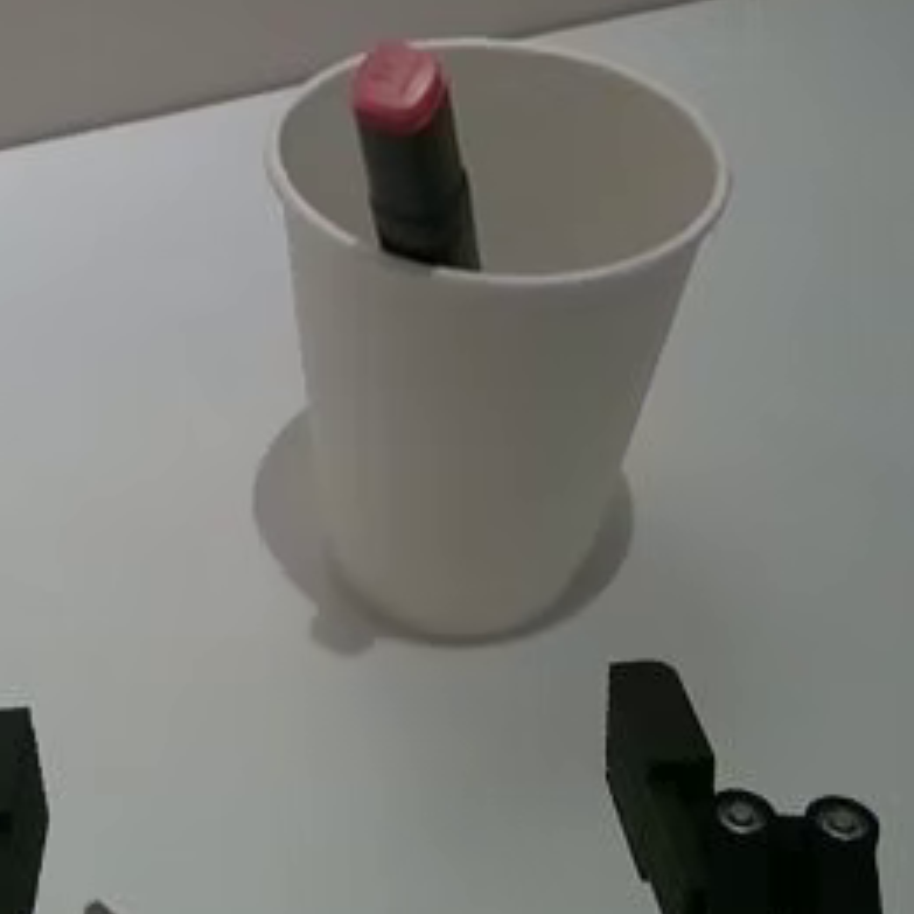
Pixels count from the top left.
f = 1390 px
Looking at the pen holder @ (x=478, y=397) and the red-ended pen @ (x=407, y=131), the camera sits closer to the red-ended pen.
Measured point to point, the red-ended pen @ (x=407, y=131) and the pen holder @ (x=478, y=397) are 7 centimeters apart.
